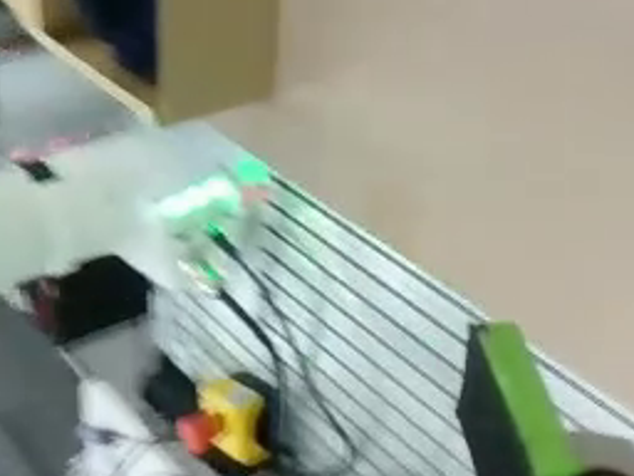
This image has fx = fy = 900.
Between the surface at <110, 249> and the surface at <481, 410>, the distance is 29.8 inches.
The range from the camera to the surface at <518, 68> is 16.2 inches.
The distance from the camera to the surface at <580, 464> comes out to 4.7 inches.
Out of the surface at <454, 55> and the surface at <110, 249>, the one further from the camera is the surface at <110, 249>.
